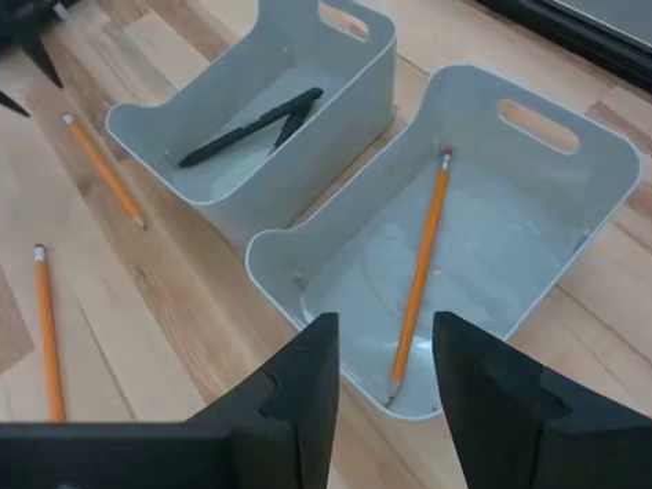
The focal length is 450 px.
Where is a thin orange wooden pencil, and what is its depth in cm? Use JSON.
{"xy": [43, 281], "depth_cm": 36.3}
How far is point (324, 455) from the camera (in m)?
0.084
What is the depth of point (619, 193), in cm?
24.6
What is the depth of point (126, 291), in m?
0.351
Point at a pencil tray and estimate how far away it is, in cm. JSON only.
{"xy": [532, 194], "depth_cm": 31.7}
